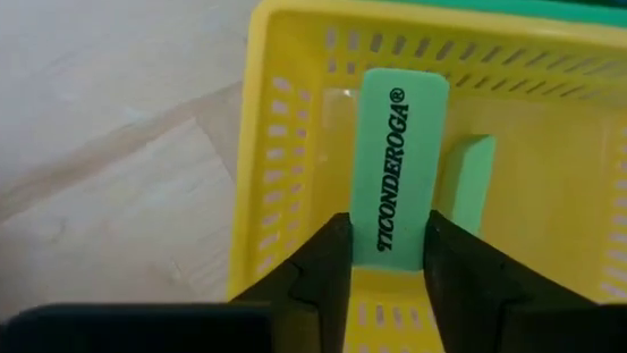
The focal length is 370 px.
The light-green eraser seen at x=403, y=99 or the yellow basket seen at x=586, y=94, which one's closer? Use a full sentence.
Comparing how far the yellow basket seen at x=586, y=94 and the light-green eraser seen at x=403, y=99 are from the camera, the nearer is the light-green eraser.

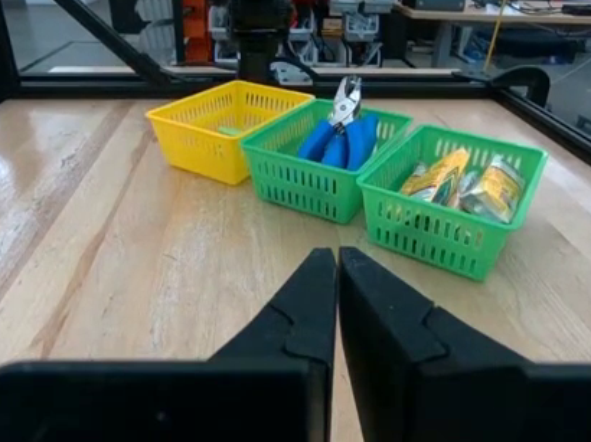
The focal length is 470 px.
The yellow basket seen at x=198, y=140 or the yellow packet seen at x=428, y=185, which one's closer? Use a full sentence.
Comparing how far the yellow packet seen at x=428, y=185 and the yellow basket seen at x=198, y=140 are from the camera, the nearer is the yellow packet.

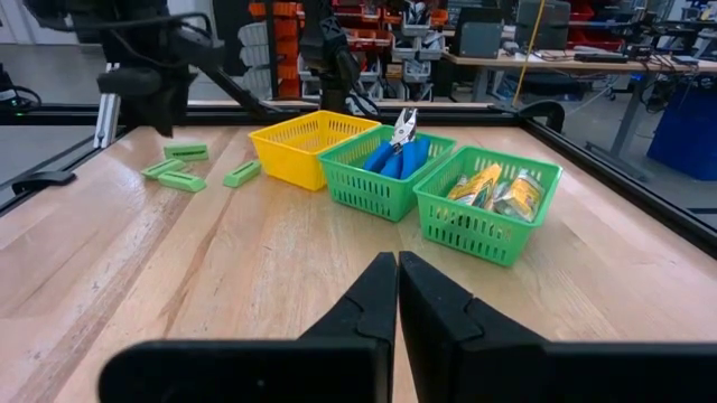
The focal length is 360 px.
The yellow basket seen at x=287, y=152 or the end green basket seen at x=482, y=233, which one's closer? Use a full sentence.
Comparing how far the end green basket seen at x=482, y=233 and the yellow basket seen at x=287, y=152 are from the camera, the nearer is the end green basket.

